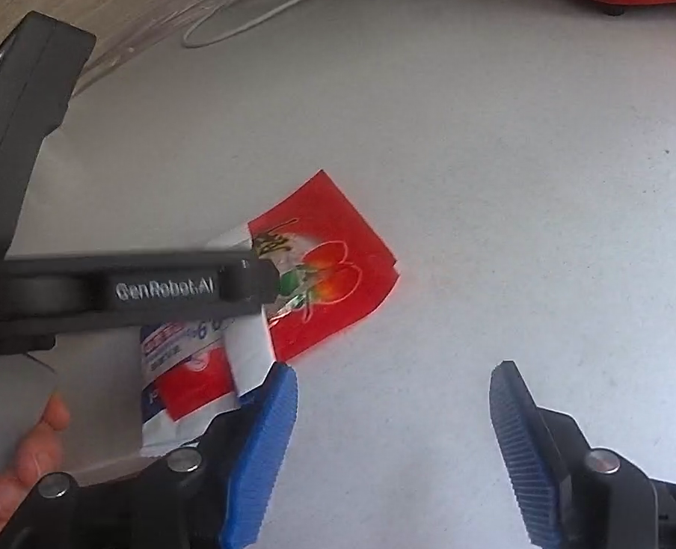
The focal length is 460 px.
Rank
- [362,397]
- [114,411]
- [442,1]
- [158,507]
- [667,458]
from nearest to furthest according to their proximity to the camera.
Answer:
[158,507] → [667,458] → [362,397] → [114,411] → [442,1]

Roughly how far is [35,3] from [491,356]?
71.5cm

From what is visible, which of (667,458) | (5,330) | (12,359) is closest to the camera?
(5,330)

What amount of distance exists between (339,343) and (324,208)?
0.259 feet

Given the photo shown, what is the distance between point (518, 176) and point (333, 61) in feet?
0.655

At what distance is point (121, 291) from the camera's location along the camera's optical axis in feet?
0.370

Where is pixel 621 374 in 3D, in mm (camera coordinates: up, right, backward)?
(-37, 101, -141)

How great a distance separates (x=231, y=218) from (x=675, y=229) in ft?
0.764

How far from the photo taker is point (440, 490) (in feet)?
0.469

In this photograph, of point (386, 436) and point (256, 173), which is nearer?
point (386, 436)

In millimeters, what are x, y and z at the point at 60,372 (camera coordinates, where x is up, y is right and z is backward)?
(-60, -171, -242)

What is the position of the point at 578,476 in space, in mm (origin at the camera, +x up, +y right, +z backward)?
(-37, 42, -69)

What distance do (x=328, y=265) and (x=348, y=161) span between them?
0.074 m

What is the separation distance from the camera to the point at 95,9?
0.511m

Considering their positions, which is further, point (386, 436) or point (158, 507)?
point (386, 436)

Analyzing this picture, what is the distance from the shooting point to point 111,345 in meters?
0.238

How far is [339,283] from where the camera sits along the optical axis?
0.678 feet

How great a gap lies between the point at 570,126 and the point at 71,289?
0.783 feet

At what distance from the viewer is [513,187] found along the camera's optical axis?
0.676 feet

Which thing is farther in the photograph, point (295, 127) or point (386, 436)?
point (295, 127)

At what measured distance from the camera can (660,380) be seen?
0.437 ft

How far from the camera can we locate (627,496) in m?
0.060

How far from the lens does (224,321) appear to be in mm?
201
